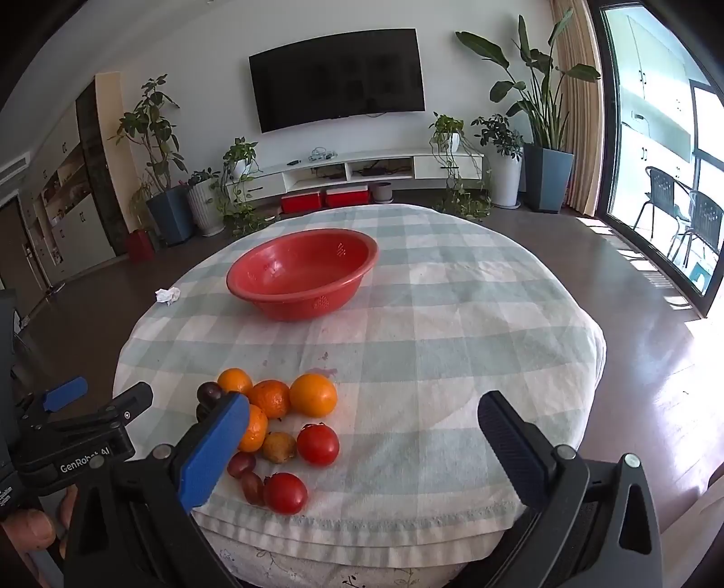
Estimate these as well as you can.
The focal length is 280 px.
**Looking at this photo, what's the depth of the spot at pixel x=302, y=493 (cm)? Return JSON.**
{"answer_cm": 15.7}

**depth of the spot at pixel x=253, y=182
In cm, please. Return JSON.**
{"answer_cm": 189.5}

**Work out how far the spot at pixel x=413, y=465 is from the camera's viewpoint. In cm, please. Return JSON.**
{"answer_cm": 18.3}

